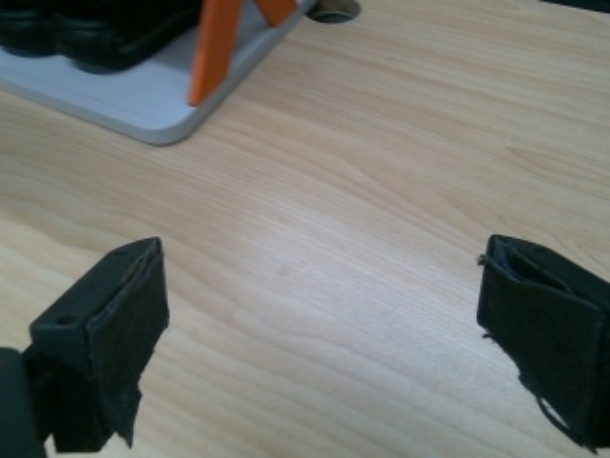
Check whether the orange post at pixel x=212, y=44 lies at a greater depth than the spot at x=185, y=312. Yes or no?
Yes
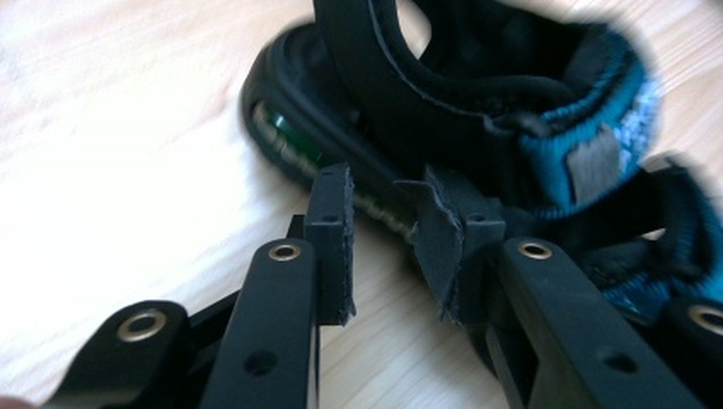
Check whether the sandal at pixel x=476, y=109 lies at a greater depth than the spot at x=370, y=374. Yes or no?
No
